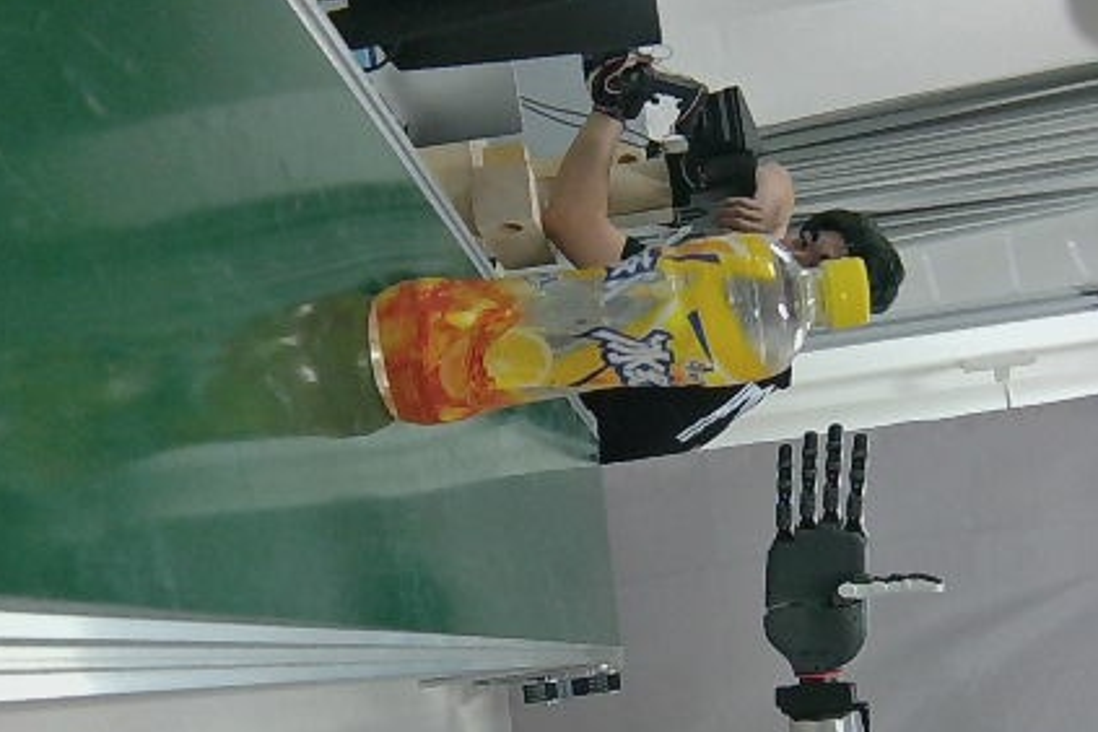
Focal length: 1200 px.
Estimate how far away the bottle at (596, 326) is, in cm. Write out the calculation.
Real size ≈ 22.3 cm
Endpoints: (371, 356), (868, 291)
Apparent size = √((868 - 371)² + (356 - 291)²) = 501 px
Depth = focal length · real size / apparent size = 1200 · 22.3 / 501 = 53.4 cm
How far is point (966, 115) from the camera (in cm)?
265.2
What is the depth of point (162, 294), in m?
0.327
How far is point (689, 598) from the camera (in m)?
1.660
